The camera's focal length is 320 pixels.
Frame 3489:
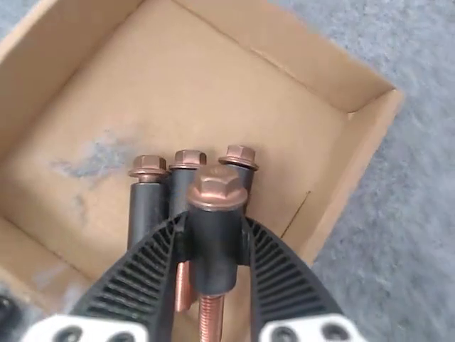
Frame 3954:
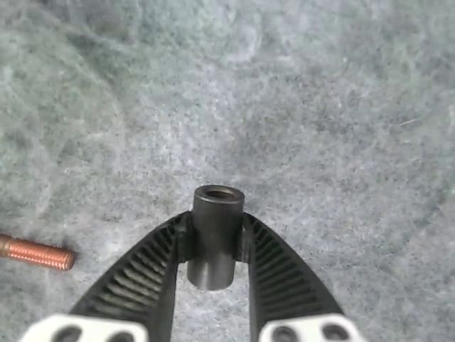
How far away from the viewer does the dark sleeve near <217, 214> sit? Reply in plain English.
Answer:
It's about 115 millimetres away.
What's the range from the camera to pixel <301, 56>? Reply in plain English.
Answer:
132 millimetres or so.
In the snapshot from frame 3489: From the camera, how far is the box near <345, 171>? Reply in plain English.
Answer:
Estimated at 154 millimetres.
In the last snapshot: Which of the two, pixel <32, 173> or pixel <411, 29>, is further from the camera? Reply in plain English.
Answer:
I'd go with pixel <32, 173>.
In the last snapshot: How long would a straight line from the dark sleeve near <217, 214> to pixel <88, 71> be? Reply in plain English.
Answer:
Roughly 82 millimetres.
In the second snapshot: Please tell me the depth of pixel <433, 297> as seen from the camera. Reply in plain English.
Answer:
Looks like 153 millimetres.
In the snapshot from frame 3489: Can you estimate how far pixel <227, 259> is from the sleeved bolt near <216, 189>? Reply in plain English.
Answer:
That's roughly 27 millimetres.
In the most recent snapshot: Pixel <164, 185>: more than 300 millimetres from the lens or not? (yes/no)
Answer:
no
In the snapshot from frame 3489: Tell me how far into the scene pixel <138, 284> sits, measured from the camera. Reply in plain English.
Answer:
I'd say 87 millimetres.
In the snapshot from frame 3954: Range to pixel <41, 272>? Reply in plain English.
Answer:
Around 158 millimetres.
